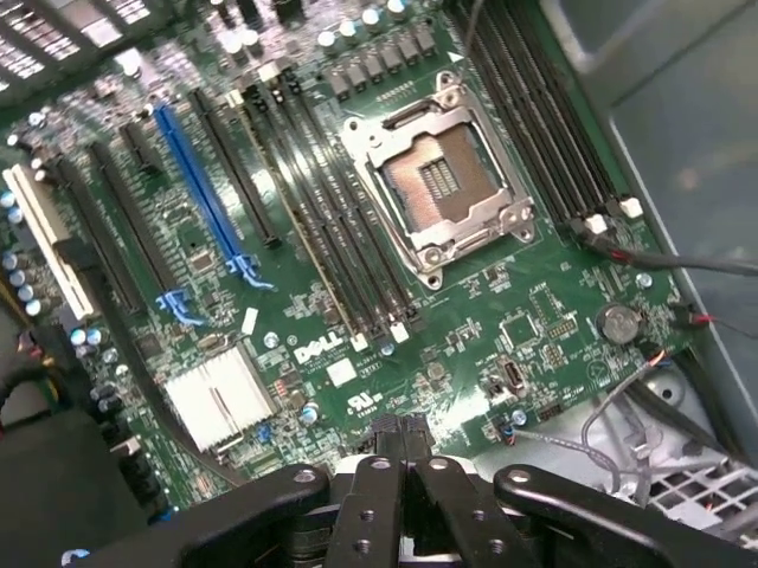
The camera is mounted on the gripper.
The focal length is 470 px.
the heatsink at pixel (219, 397)_width:
0.046 m
